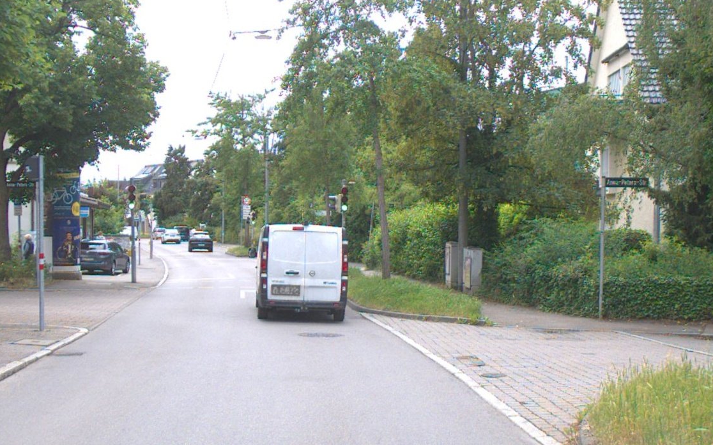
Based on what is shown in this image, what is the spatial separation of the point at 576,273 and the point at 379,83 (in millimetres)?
6985

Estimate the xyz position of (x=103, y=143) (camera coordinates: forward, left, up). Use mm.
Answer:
(32986, 8088, 2420)

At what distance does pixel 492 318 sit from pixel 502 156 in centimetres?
1315

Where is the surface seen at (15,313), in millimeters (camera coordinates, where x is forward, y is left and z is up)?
(22787, 7585, -1938)

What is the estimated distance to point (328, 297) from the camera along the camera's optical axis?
2066cm

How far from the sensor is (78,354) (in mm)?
14614

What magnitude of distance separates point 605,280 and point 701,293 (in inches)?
79.6

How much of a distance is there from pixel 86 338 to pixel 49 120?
1830 cm

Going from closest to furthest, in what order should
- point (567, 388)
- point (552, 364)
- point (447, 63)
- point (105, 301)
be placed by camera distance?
point (567, 388)
point (552, 364)
point (105, 301)
point (447, 63)

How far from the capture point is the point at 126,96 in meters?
31.9

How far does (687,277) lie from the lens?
21.6m

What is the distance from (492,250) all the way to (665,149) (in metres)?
11.8

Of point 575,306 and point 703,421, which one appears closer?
point 703,421

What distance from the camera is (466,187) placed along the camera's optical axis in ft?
101

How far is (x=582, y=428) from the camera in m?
8.63

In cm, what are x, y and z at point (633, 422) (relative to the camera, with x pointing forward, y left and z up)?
(744, -200, -138)

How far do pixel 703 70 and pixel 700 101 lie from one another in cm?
244

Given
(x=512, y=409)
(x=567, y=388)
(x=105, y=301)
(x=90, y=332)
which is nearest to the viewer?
(x=512, y=409)

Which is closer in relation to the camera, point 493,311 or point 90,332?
point 90,332

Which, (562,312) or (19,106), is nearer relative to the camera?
(562,312)

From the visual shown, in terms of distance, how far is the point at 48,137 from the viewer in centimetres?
3315

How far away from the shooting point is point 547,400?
10.6 meters

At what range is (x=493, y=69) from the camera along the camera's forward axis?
33.4 meters
